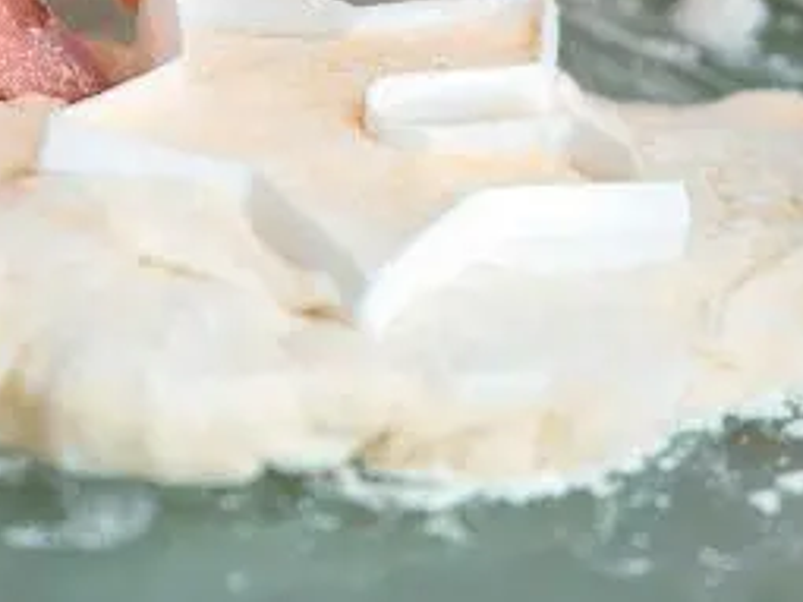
the small dough piece on table seen at column 467, row 354 camera range ... 33 centimetres
depth of the white star cookie cutter seen at column 395, row 124 ... 35 centimetres
line length the white star cookie cutter seen at column 395, row 124 to the small dough piece on table seen at column 467, row 354 ... 3 centimetres
